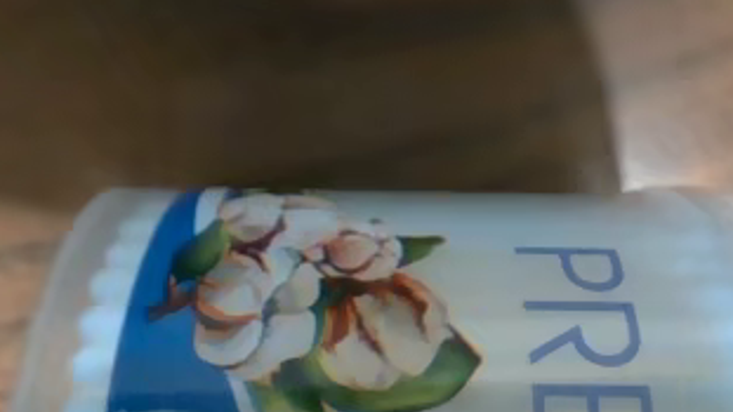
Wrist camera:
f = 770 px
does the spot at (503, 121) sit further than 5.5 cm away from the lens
yep
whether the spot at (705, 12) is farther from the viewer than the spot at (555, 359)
yep
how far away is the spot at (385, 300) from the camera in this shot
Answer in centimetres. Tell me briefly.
7.6 cm from the camera.
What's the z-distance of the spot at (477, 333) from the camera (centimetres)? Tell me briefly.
About 7.5 cm.
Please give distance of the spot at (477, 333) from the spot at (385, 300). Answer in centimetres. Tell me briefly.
I'd say 1.0 cm.
